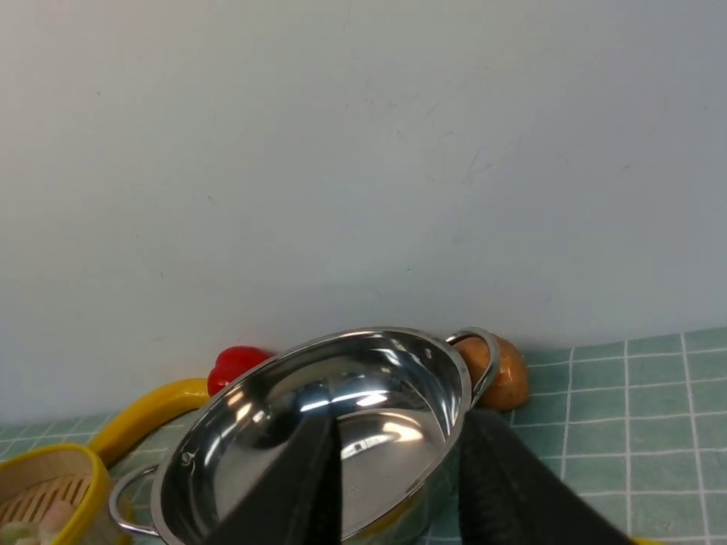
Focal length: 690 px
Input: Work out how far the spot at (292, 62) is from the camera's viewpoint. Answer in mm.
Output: It's roughly 598 mm from the lens.
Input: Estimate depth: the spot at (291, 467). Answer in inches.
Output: Depth: 3.7 in.
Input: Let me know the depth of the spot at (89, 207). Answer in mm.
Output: The camera is 741 mm from the spot at (89, 207).
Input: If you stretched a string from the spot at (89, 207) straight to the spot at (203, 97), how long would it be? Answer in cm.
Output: That's roughly 19.9 cm.
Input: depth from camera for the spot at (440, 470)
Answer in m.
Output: About 0.489 m from the camera.
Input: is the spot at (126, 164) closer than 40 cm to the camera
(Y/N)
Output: N
